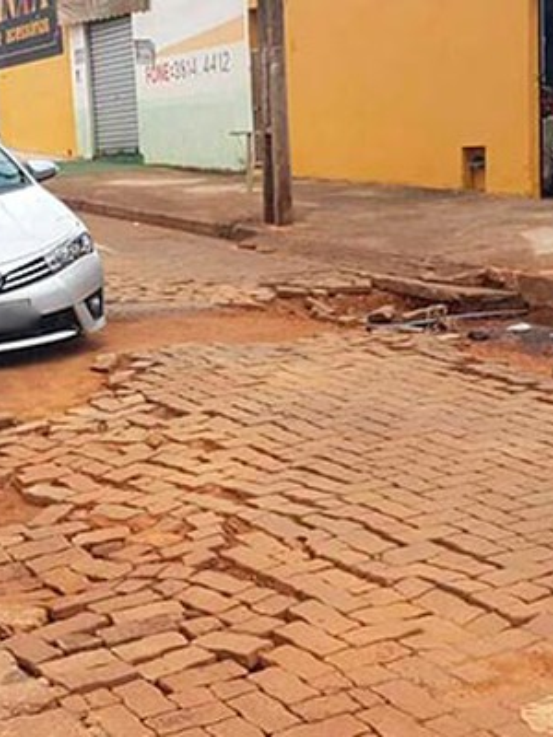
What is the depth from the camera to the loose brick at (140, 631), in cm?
477.3
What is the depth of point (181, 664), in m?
4.504
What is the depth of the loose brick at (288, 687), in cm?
429.3
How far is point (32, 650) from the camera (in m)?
4.664
